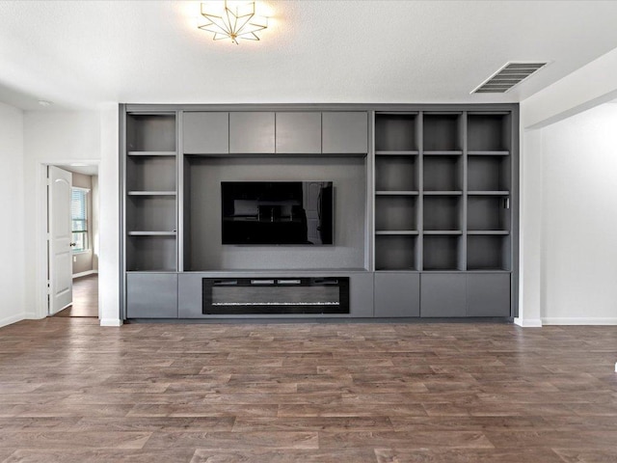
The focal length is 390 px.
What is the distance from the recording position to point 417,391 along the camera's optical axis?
108 inches

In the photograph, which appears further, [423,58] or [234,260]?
[234,260]

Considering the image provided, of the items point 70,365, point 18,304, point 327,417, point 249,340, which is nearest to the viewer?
point 327,417

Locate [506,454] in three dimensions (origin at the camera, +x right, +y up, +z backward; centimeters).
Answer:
(101, -114, -198)

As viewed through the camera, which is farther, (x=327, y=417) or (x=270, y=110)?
(x=270, y=110)

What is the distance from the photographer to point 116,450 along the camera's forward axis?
2018mm

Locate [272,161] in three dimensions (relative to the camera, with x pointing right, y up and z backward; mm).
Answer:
(-459, 887, -4930)

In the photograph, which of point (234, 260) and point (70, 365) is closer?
point (70, 365)

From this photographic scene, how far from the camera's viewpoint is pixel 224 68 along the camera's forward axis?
3525 mm

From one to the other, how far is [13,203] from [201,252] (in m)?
2.32

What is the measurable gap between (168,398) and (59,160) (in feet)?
12.2

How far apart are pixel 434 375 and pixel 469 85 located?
113 inches

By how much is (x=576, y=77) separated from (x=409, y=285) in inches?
103

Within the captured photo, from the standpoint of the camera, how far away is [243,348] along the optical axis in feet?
12.1

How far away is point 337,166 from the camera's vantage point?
16.2 feet

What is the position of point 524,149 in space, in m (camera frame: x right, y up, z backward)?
(2.51, 0.95, -4.50)

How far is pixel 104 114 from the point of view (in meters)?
4.56

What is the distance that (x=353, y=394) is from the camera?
269cm

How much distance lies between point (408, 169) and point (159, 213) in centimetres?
319

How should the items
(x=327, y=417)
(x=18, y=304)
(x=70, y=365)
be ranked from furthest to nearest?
(x=18, y=304) → (x=70, y=365) → (x=327, y=417)

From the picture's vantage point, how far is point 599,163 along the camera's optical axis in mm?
4512

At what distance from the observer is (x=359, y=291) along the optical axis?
4582 millimetres

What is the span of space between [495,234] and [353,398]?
3156mm
